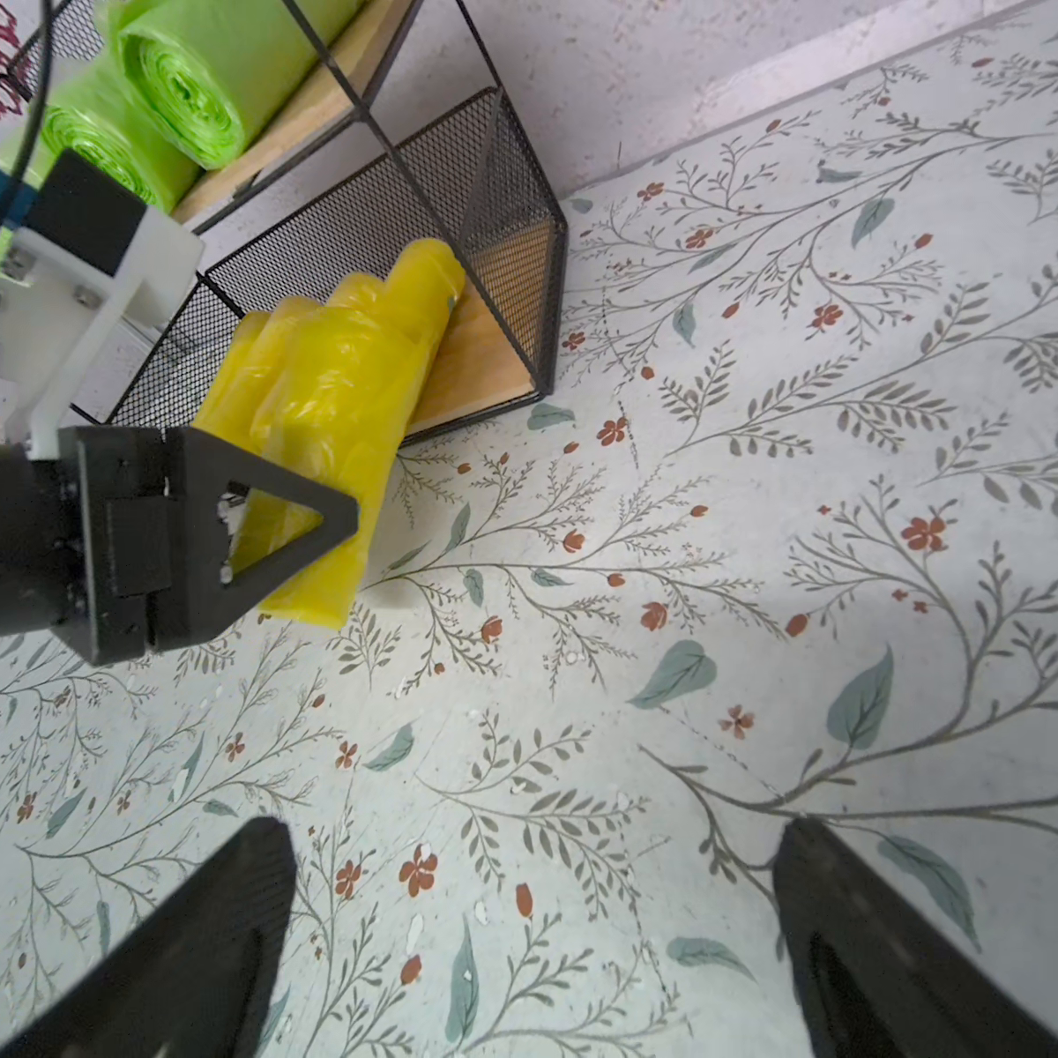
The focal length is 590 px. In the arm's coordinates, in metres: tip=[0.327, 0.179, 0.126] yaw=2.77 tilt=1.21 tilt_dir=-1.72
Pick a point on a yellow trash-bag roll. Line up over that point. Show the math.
Yellow trash-bag roll: pixel (353, 350)
Where the gripper would land: (731, 942)
Error right in the image ≈ -0.124 m
Error up in the image ≈ 0.237 m
Image right, in the arm's axes = (cos(yaw), sin(yaw)) = (cos(2.77), sin(2.77)) = (-0.932, 0.363)
Image up, in the arm's axes = (-sin(yaw), cos(yaw)) = (-0.363, -0.932)
Move = error right × image right + error up × image up = -0.124 × (-0.932, 0.363) + 0.237 × (-0.363, -0.932) = (0.030, -0.266) m
New position = tip + move = (0.327, 0.179) + (0.030, -0.266) = (0.357, -0.087) m
Distance to move = √(0.030² + (-0.266)²) = 0.268 m
Already lined up (within 0.02 m)? 0.268 ≥ 0.02, so no
